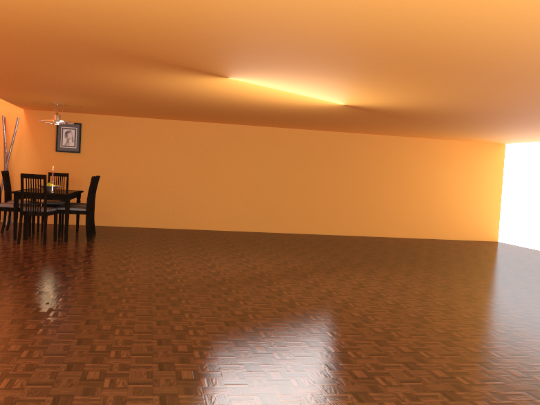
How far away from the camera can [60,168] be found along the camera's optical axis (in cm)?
934

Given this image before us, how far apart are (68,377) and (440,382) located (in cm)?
173

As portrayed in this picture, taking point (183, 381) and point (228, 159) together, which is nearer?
point (183, 381)

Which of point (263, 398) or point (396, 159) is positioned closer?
point (263, 398)

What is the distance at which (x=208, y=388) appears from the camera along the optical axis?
267cm

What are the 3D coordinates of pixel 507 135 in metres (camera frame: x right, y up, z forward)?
(3.44, 0.97, 8.90)

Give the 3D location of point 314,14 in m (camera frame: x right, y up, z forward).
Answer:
(0.21, 0.89, 2.90)

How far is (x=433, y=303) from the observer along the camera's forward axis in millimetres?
4869

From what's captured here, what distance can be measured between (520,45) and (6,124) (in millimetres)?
7908

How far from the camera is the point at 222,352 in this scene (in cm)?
321

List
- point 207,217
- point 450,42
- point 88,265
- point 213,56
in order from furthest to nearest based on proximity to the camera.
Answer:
1. point 207,217
2. point 88,265
3. point 213,56
4. point 450,42

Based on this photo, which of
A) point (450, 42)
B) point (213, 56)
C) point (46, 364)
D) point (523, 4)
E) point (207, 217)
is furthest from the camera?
point (207, 217)

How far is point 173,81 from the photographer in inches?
213

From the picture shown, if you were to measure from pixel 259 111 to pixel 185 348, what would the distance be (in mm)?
4728

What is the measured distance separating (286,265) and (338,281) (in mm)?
970

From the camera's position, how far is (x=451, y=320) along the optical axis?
14.1 feet

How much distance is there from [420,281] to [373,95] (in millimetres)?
1850

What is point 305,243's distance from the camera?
8.69 meters

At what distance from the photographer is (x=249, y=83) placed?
17.3 feet

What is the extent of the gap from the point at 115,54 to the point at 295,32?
156 cm

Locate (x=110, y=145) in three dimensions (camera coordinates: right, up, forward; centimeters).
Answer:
(-247, 88, 946)

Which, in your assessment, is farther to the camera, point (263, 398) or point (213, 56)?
point (213, 56)

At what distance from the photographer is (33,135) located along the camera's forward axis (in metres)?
9.24
